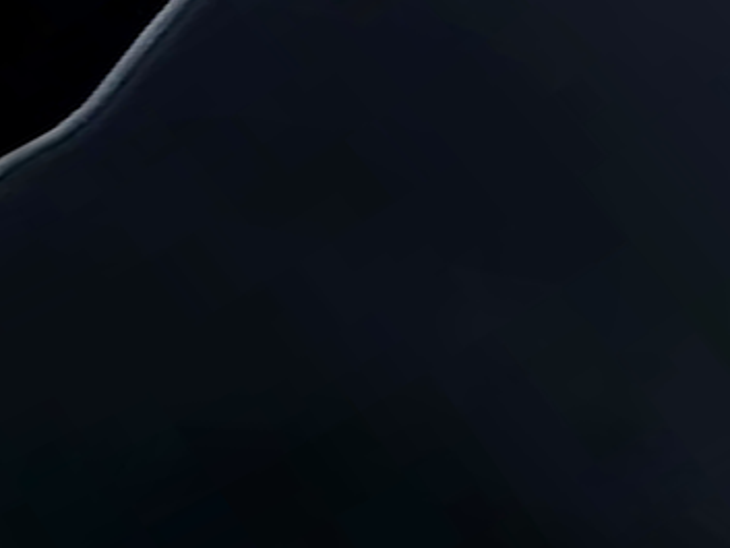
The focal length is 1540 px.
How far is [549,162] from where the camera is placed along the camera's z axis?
0.699 meters

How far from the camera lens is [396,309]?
0.686m

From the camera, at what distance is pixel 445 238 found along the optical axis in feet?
2.259

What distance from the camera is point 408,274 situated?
68.7 centimetres

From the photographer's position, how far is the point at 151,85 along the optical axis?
808mm

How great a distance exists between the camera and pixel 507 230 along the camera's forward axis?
2.257 feet

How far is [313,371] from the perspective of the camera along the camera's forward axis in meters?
0.686

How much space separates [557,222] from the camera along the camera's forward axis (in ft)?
2.272

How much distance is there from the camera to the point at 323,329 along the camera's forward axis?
68.9 centimetres
